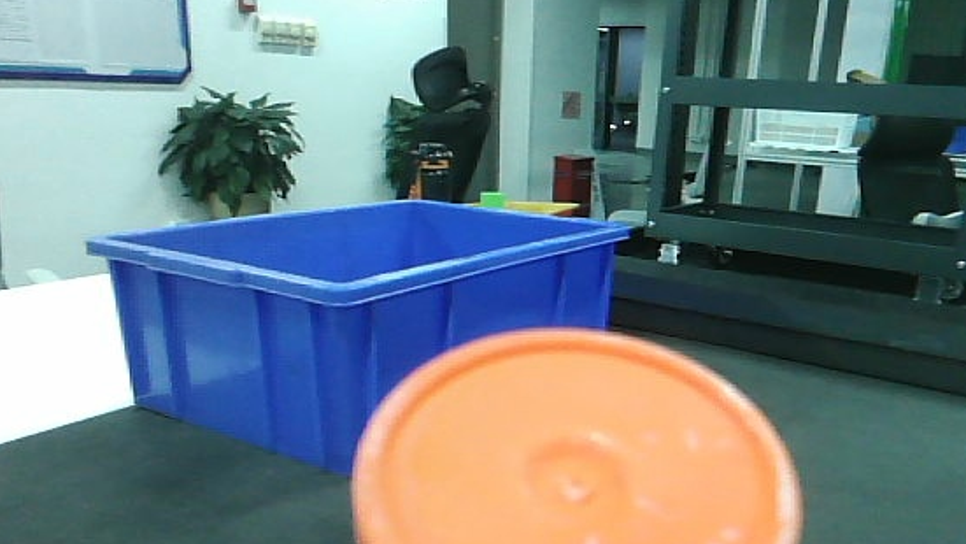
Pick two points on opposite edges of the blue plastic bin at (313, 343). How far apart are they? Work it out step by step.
Physical span ≈ 52.6 cm
Endpoints: (128, 362), (607, 313)
Span in pixels = √((607 − 128)² + (362 − 313)²) = 481 px
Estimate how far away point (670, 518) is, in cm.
8.6
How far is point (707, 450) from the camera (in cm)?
9.3
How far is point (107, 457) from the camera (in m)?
0.778
